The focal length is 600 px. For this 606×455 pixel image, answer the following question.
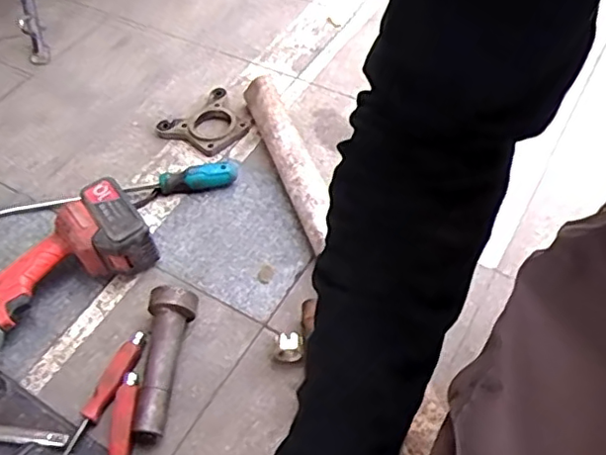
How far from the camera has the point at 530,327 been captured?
298 millimetres

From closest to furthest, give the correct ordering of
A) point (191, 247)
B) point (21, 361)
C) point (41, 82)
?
point (21, 361) < point (191, 247) < point (41, 82)

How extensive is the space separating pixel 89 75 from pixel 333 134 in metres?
0.43

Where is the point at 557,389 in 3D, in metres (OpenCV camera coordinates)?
(0.114, 0.073, 0.274)

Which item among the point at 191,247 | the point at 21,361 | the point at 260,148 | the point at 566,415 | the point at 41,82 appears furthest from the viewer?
the point at 41,82

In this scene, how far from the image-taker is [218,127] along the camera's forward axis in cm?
89.3

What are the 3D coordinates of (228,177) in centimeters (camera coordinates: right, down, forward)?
(-10.2, -6.8, 81.5)

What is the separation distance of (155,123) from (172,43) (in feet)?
0.69

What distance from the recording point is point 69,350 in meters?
0.68

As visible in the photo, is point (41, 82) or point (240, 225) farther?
point (41, 82)

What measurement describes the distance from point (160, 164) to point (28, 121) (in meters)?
0.25

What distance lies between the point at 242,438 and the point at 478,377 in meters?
0.36

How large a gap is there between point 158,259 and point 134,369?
0.499ft

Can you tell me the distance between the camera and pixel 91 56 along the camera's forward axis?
1024mm

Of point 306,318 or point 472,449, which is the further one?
point 306,318

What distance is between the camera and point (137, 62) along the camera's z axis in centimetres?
100.2

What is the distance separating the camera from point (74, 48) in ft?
3.39

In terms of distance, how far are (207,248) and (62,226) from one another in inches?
6.98

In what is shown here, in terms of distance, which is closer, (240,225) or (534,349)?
(534,349)

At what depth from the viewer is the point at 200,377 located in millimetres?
654

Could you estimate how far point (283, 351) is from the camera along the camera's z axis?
2.141 feet

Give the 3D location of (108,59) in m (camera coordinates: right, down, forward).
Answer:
(-0.335, -0.288, 1.014)

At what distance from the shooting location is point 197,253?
2.492 ft
